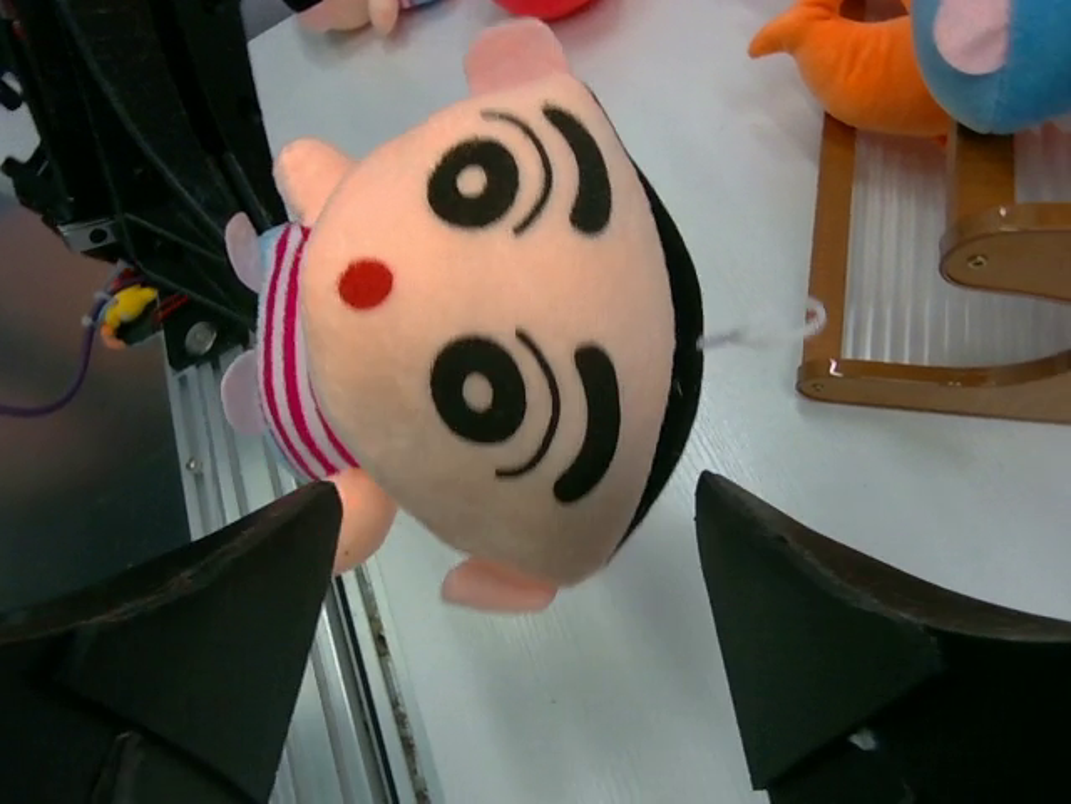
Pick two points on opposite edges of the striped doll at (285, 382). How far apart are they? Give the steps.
Actual span ~ 12.0 cm
Edge pixels: (234, 218), (344, 570)
Span in pixels = sqrt((344 - 234)**2 + (570 - 218)**2) = 369 px
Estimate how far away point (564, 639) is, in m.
0.375
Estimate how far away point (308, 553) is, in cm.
12.9
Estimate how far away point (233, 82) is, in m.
0.220
